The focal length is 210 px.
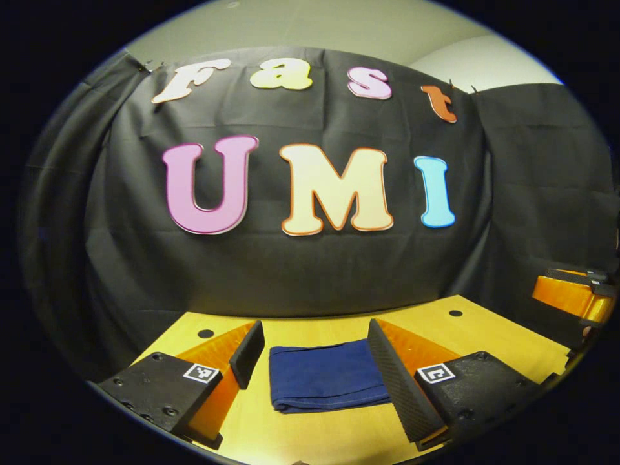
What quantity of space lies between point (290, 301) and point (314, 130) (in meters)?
0.60

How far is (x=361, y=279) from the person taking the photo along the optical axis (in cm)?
59.9

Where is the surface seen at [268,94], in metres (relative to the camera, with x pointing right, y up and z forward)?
(-0.144, 0.519, 0.532)

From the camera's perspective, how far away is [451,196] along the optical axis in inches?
23.85

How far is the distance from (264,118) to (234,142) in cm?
15.3

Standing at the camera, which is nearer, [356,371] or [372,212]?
[356,371]

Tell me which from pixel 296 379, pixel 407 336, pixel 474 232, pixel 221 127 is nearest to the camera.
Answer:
pixel 407 336

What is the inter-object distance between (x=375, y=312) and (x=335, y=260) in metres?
0.28

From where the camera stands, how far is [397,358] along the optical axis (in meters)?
0.07

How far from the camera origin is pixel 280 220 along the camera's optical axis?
54.3 centimetres

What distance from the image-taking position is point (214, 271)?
555mm

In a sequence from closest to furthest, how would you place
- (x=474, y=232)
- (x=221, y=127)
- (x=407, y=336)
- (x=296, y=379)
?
(x=407, y=336), (x=296, y=379), (x=221, y=127), (x=474, y=232)

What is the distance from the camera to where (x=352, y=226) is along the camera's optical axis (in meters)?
0.57

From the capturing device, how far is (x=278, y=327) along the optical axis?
584mm

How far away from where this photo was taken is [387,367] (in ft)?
0.26

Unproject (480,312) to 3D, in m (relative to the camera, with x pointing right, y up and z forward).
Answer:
(0.629, -0.335, 0.517)

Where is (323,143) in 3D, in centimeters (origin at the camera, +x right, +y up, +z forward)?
(3.7, 29.8, 55.9)

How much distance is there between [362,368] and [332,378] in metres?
0.08

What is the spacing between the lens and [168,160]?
1.609 ft

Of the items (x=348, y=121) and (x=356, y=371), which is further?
(x=348, y=121)

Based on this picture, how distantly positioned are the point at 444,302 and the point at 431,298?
0.06 metres

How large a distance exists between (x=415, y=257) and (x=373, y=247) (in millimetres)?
169

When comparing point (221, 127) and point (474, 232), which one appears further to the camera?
point (474, 232)
